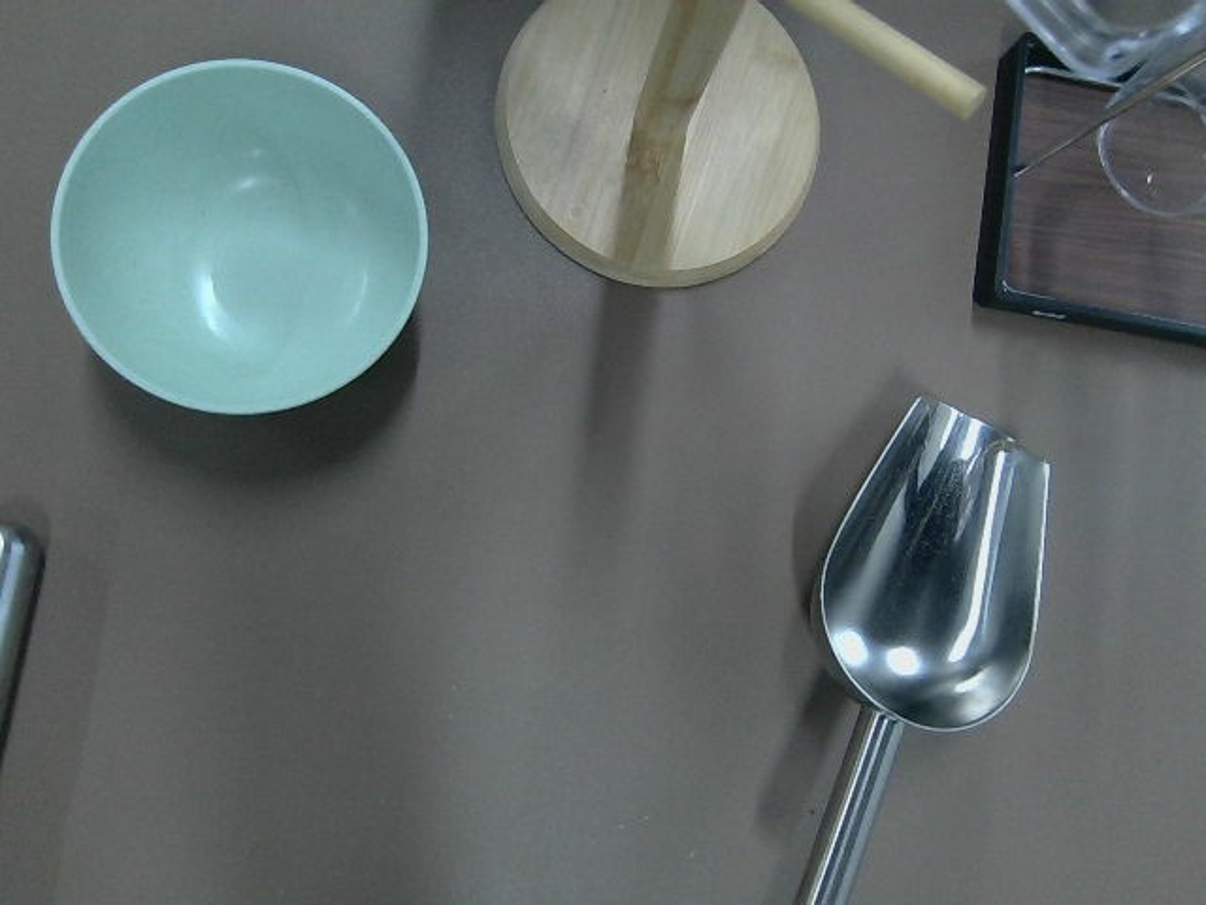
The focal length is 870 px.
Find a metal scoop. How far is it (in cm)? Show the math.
Position in the image: (928, 589)
Edges: (820, 646), (1024, 671)
Span in pixels = √((1024 - 820)² + (671 - 646)²) = 206 px
Actual span ≈ 8.8 cm
Distance = focal length · actual span / span in pixels = 870 · 8.8 / 206 = 37.2 cm
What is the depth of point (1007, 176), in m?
0.410
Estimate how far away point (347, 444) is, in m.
0.376
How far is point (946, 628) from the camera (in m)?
0.374
